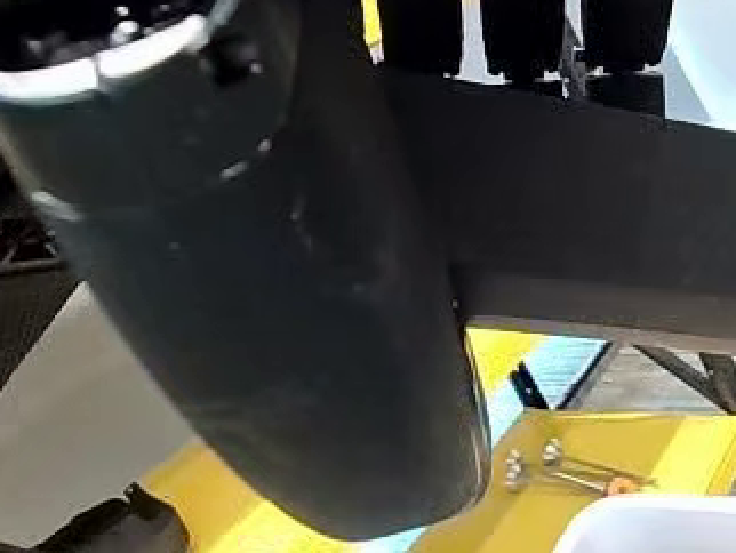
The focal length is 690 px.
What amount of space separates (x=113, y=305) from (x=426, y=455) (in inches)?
1.54

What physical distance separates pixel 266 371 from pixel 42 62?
0.035 metres

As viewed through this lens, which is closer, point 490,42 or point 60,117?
point 60,117

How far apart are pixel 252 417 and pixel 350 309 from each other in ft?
0.056

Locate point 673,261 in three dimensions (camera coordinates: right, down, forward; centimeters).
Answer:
(3.9, -0.2, 8.5)

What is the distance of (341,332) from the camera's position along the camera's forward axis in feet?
0.234

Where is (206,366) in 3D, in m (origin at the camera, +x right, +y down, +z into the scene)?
(-0.016, 0.008, 0.073)

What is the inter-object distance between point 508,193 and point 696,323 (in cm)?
3.2

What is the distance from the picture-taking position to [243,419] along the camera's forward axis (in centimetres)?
7.8

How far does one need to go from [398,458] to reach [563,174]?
0.128 ft

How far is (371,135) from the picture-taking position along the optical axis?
0.065 metres

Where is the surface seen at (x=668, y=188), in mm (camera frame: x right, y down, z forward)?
(39, -11, 86)

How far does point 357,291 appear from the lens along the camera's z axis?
0.069 meters

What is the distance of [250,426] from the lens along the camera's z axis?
0.079 meters

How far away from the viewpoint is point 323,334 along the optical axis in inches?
2.80

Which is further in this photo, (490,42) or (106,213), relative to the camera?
(490,42)

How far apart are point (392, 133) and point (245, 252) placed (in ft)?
0.060

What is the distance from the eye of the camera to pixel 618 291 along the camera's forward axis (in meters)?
0.084

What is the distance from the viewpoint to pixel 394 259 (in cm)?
7.0

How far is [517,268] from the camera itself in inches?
3.18
